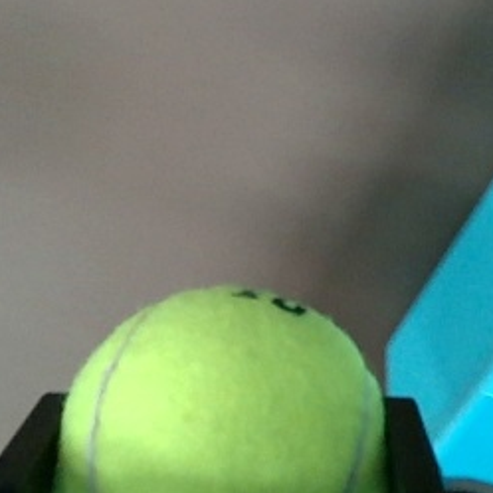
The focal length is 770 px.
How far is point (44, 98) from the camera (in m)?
0.33
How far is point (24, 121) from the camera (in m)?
0.34
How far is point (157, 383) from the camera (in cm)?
13.1
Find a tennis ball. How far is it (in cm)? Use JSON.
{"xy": [220, 482], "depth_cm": 12.2}
